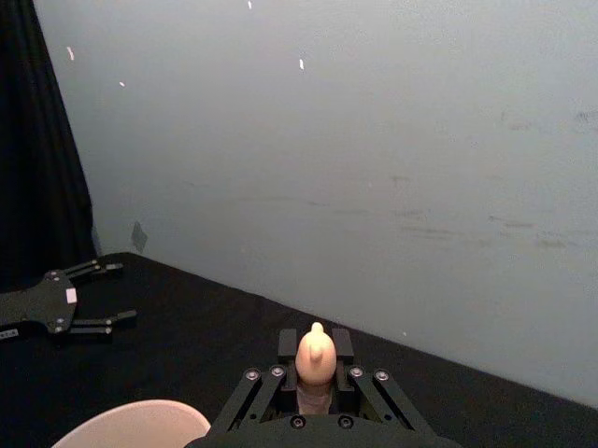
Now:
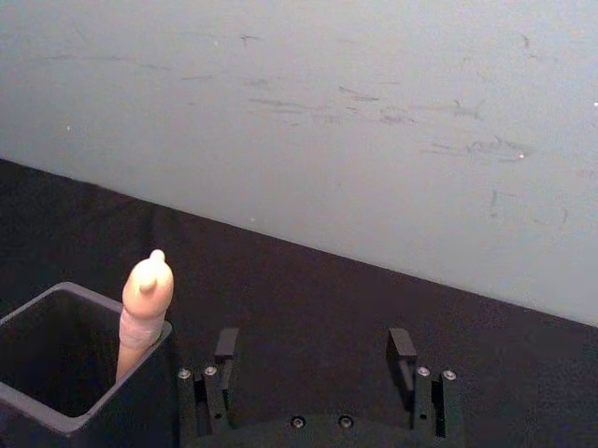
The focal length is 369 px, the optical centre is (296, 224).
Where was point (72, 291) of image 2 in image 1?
hidden
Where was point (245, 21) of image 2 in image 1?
[395, 166]
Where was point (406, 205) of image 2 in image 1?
[579, 328]
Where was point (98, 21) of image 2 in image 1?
[273, 172]
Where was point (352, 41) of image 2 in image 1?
[500, 177]
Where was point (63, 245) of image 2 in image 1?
[244, 355]
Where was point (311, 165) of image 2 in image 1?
[464, 285]
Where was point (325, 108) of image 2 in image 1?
[476, 234]
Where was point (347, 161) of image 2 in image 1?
[503, 281]
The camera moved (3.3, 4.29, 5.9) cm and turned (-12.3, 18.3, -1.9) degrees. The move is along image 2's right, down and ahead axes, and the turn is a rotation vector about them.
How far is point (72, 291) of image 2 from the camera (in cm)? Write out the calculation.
Match in image 1: hidden, so can't triangulate
Estimated depth: about 16.1 cm
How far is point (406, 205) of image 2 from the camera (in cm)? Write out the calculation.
Match in image 1: (579, 328)
Lens distortion: small
Without the rotation = (579, 328) rotated by (12.3, -18.3, 1.9) degrees = (417, 242)
Disparity in y = 242 - 205 = 37 px
Pixels from centre = 242 - 224 = 18 px
Depth = (focal length * move down - pixels from centre * move ahead) / disparity = (369 * 4.29 - 18 * 5.9) / 37 = (1583.01 - 106.2) / 37 = 1476.81 / 37 = 39.9 cm
